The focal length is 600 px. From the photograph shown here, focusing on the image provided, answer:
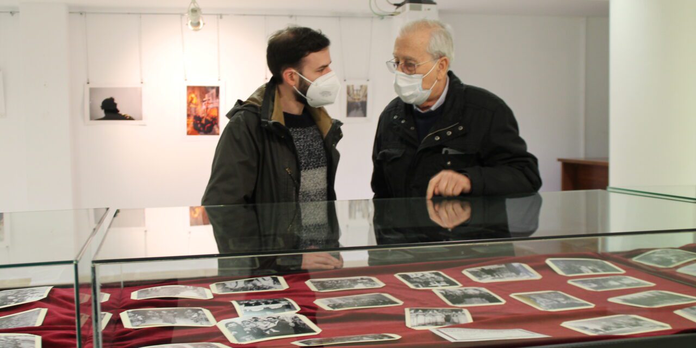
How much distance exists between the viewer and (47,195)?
6371 mm

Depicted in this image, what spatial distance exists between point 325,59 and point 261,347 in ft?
5.92

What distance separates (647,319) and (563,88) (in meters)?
6.97

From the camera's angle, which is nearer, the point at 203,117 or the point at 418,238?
the point at 418,238

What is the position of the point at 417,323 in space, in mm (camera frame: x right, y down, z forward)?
(133, 285, 1147)

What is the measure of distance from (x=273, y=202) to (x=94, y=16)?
5257mm

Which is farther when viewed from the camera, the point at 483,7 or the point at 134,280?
the point at 483,7

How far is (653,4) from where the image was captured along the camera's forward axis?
4.20m

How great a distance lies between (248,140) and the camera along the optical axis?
2264 mm

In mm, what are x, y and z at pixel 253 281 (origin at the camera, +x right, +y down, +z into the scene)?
(-190, 218, 1213)

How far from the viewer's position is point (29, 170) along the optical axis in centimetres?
631

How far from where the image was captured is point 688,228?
1.31 meters

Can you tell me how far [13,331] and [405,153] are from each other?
165 centimetres

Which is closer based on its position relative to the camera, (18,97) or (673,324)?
(673,324)

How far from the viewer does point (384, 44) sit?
7.07 m

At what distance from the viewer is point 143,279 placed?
113 cm

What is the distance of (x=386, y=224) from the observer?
1.36 meters

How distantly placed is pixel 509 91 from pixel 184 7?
4000mm

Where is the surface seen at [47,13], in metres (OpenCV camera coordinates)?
(-3.11, -1.66, 6.23)

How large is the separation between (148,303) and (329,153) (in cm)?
146

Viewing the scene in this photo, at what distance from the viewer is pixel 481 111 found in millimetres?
2420
